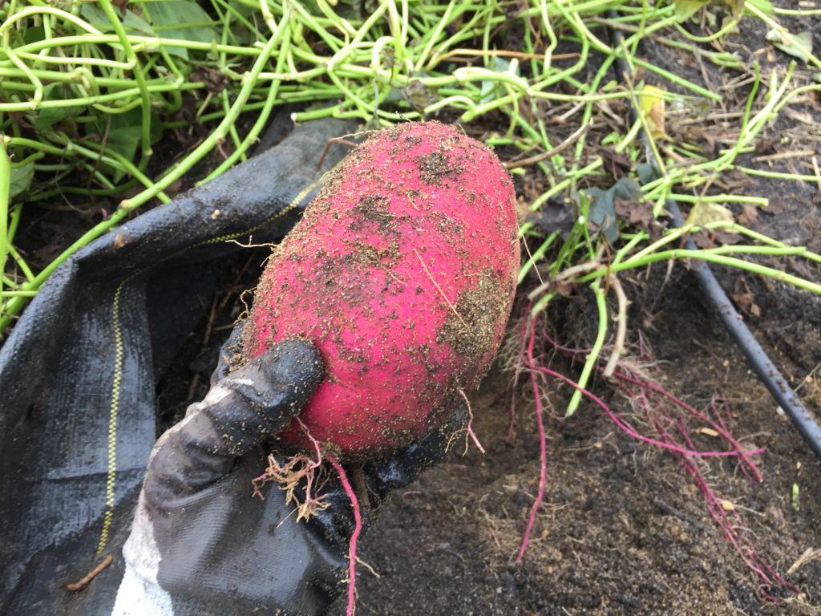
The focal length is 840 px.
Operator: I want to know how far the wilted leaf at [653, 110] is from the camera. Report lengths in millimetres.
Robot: 563 millimetres
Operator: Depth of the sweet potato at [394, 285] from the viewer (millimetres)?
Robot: 351 millimetres
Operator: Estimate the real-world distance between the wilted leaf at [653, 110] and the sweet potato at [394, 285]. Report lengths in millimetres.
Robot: 299 millimetres
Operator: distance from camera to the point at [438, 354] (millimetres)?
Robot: 353 millimetres
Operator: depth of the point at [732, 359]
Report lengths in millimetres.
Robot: 532 millimetres
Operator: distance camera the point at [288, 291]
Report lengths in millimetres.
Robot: 360 millimetres
